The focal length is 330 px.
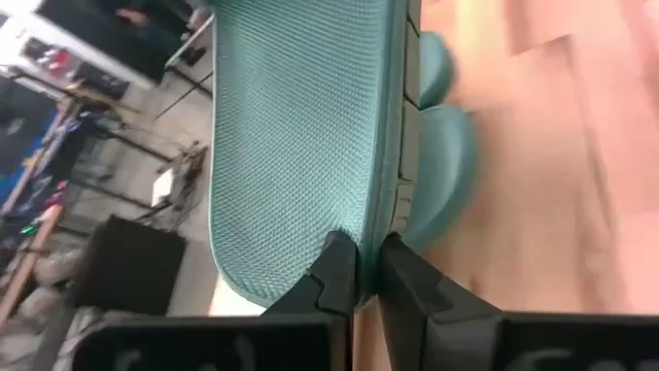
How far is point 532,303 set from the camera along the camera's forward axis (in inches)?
8.34

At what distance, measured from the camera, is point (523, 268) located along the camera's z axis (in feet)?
0.733

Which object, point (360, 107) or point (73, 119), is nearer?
point (360, 107)

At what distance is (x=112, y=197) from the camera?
283.4cm

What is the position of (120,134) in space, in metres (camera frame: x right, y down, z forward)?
(-1.783, -0.461, 2.787)

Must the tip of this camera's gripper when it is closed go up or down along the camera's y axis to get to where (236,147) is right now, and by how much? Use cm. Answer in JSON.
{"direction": "up", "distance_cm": 3.6}

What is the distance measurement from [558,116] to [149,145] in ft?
12.056

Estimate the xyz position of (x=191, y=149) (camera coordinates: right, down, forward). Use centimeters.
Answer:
(-129.0, -35.8, 302.8)

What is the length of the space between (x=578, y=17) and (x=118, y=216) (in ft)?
8.549

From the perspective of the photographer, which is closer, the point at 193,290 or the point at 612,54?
the point at 612,54

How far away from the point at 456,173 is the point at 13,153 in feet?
9.943

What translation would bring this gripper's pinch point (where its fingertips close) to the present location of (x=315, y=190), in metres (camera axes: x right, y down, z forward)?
(-0.016, -0.019, 0.008)

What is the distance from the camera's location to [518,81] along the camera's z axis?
278 millimetres

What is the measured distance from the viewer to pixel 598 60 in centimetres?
24.1

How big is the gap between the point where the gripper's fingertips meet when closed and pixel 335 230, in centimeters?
1.1

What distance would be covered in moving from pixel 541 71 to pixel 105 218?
8.544ft

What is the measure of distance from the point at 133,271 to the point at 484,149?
2.523m

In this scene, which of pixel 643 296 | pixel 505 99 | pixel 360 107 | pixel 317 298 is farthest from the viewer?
pixel 505 99

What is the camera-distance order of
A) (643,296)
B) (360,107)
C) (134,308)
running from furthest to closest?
(134,308)
(643,296)
(360,107)

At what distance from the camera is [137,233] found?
231.3cm

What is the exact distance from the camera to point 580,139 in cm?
23.0

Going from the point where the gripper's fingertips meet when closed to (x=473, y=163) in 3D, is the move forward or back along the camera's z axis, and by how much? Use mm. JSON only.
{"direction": "forward", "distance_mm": 93}

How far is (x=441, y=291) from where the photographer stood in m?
0.066

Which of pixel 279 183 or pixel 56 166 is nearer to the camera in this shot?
pixel 279 183

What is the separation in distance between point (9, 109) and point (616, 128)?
10.303 ft

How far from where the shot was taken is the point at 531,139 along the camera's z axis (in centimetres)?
25.2

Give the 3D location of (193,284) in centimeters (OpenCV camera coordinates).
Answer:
(-94.5, 64.7, 224.7)
